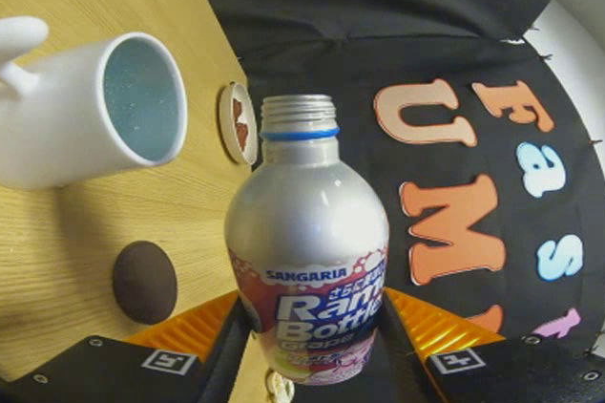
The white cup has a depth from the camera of 0.08m.
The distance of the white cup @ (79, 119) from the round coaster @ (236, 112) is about 0.51m.
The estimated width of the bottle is 0.06m.
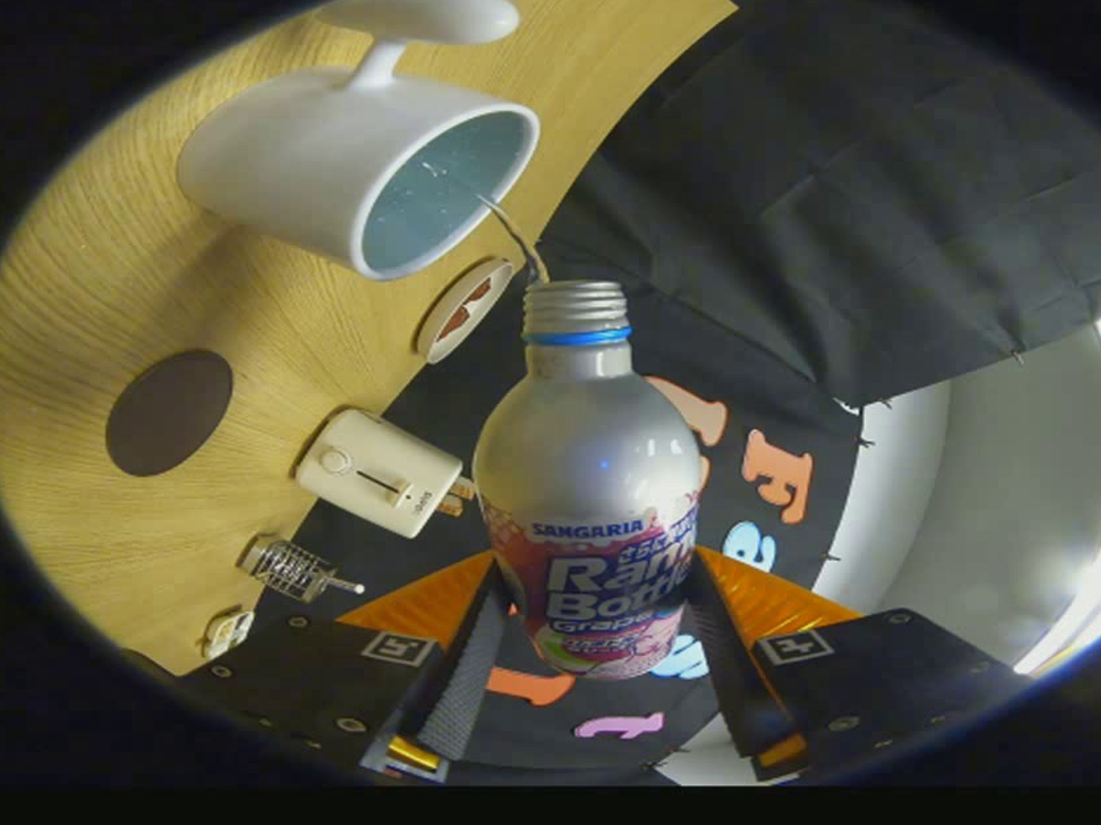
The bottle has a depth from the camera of 0.10m.
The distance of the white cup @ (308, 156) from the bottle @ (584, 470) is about 0.11m.
